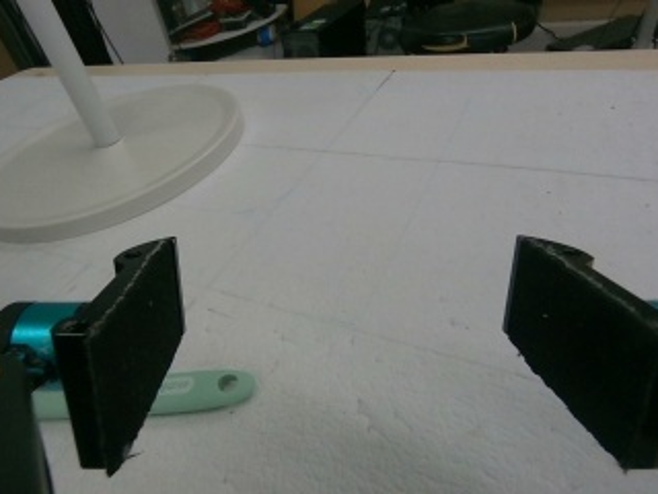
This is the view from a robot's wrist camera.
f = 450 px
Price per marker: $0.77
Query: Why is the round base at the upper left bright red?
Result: It isn't red; the round base is white.
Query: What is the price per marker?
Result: $0.77
Query: Estimate the distance from the camera to the spot at (356, 68). In centimetres, please. Just the number.
Result: 39.1
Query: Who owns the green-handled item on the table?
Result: The photo can't show who owns it.
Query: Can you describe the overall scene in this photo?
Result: Two black gripper jaws reach in from either side over a white work surface with faint lines on it. A white round base with a pole stands at the upper left, and a pale green handle lies partly behind the left jaw. Beyond the table's edge is a dim, cluttered background.
Query: Is the white stand at (110, 155) in excess of 40 cm from the lens?
Result: No
